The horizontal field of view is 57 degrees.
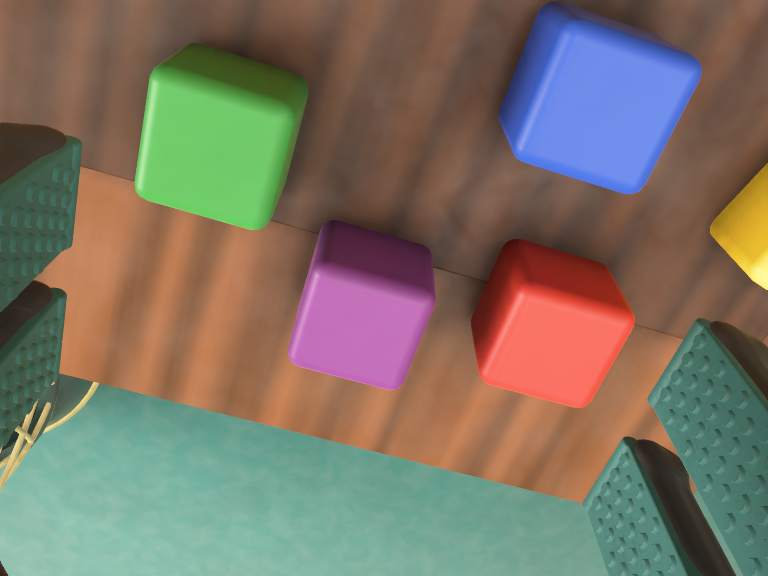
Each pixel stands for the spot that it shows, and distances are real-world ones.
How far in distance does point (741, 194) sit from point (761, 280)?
0.058m

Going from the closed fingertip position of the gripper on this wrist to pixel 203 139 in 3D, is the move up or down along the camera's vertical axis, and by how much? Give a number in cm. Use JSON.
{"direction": "up", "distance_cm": 7.6}

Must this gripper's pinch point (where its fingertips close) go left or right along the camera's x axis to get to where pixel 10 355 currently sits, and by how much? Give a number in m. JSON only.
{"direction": "left", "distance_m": 0.056}

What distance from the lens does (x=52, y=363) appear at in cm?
13.2

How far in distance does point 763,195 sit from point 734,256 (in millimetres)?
34

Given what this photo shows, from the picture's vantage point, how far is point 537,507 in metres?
1.522

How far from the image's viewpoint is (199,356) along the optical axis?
44.5 centimetres

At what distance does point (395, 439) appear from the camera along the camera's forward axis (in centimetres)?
47.5

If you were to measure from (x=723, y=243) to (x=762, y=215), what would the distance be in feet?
0.083

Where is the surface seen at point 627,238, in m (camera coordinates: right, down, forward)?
(0.135, -0.027, 0.391)

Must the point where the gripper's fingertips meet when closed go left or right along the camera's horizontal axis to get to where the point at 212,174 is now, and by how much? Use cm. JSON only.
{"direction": "left", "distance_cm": 7.4}

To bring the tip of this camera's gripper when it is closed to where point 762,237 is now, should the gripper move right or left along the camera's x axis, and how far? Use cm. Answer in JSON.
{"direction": "right", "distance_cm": 18.8}

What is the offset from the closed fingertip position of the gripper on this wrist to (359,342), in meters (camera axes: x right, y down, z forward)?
(-0.009, 0.017, 0.225)

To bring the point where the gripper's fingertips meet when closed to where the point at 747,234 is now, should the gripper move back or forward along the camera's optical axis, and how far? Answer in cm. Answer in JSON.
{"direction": "forward", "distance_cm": 22.0}

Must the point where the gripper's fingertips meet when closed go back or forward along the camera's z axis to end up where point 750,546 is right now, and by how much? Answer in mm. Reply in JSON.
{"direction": "back", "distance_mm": 32}

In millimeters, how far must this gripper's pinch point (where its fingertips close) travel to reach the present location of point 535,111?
201

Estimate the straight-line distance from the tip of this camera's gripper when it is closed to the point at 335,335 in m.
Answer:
0.224

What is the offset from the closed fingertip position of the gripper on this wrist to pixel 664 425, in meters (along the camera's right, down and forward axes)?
(0.056, 0.015, -0.003)

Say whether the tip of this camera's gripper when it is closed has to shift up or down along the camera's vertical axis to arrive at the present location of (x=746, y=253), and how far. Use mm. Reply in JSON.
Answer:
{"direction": "up", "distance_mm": 28}

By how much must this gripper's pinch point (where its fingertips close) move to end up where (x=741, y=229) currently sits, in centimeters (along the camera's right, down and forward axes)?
(18.6, -4.1, 22.5)
